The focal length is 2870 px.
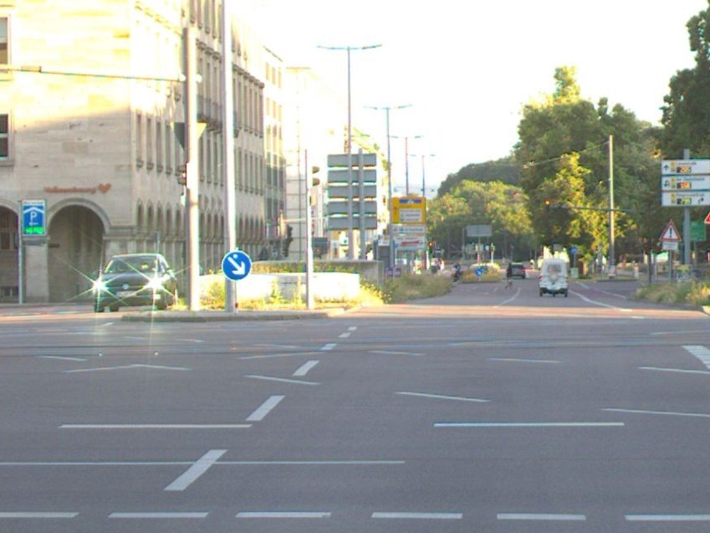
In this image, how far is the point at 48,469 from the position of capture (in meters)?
19.5

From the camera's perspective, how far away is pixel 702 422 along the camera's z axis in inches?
911

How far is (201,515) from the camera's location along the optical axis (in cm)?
1640

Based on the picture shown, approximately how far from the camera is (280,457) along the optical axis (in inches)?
792

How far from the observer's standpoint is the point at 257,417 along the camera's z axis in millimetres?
24568

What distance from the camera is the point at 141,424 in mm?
23811

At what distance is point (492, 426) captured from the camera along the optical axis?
2312cm

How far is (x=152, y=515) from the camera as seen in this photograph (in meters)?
16.4

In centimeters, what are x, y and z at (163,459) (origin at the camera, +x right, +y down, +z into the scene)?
(-133, 134, 2006)

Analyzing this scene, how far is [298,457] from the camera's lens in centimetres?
2013
